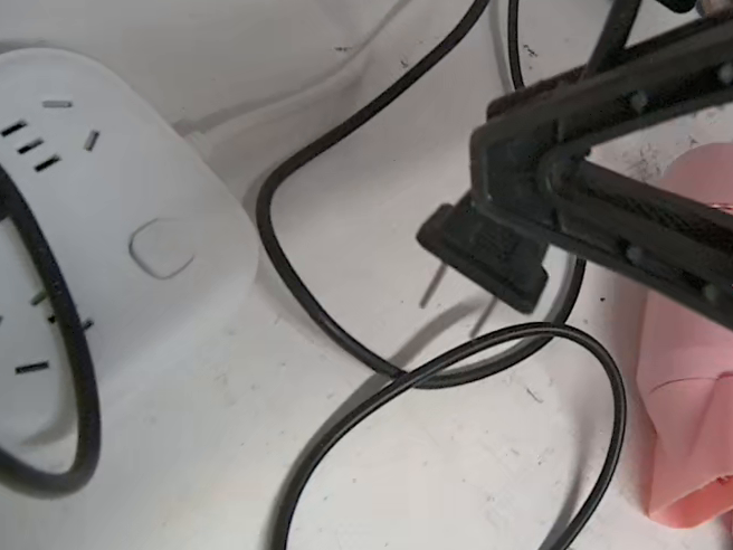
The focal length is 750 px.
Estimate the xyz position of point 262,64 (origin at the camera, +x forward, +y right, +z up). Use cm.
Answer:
(32.2, -3.8, 7.9)

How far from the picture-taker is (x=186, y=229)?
0.826 ft

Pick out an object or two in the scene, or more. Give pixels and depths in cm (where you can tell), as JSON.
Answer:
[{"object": "pink blow dryer", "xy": [723, 439], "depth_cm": 25.9}, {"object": "black plug", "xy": [485, 259]}]

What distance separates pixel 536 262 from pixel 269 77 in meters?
0.201

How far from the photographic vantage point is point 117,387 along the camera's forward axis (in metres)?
0.229

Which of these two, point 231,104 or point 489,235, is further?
point 231,104

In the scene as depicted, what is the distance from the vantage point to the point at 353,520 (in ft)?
0.869

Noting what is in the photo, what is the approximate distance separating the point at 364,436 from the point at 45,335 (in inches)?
4.11

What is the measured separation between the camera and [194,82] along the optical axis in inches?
12.12

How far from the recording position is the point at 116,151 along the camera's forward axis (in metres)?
0.255

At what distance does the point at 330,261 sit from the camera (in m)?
0.299

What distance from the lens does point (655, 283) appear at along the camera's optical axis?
0.426 ft

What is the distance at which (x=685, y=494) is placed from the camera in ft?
0.900

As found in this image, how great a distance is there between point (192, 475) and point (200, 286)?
56 millimetres

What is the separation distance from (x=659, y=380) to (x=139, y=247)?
19.5 cm

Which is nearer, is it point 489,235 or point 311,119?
point 489,235

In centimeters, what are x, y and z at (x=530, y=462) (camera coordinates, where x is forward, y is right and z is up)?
(29.5, 6.7, -7.0)

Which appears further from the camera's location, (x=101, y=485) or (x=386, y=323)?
(x=386, y=323)
